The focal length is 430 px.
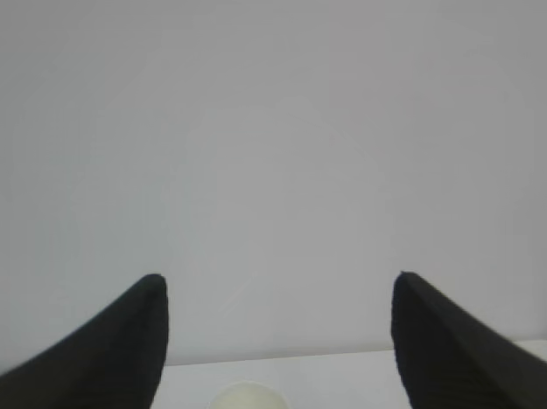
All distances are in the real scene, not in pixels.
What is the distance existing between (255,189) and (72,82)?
24.8 centimetres

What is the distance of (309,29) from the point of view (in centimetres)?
50.4

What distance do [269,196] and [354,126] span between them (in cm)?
14.6

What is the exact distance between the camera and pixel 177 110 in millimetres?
503

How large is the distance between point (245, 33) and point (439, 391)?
1.526 ft

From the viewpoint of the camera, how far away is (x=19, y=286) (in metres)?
0.534

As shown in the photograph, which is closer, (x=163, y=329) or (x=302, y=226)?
(x=163, y=329)

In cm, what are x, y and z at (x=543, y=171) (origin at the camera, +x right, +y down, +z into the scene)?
(40.7, -5.0, 65.6)

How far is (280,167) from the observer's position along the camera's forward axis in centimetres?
56.9

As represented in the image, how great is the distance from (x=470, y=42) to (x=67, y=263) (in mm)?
581

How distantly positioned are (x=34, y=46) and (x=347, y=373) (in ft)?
1.868

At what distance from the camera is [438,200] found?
64.4 centimetres

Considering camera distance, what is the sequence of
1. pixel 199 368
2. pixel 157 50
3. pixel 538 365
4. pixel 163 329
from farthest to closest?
1. pixel 199 368
2. pixel 157 50
3. pixel 163 329
4. pixel 538 365

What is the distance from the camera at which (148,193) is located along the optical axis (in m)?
0.534

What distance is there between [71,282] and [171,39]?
1.070ft

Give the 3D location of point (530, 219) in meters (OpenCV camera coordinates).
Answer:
(0.408, 0.024, 0.691)

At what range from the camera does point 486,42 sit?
0.556 metres

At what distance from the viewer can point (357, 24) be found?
20.27 inches

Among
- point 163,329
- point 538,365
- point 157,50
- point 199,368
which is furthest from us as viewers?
point 199,368

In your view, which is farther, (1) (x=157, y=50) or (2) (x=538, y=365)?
(1) (x=157, y=50)

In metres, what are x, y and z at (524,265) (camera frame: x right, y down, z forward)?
(0.420, 0.101, 0.731)

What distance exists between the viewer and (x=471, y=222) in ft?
2.200

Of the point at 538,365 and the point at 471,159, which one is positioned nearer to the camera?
the point at 538,365
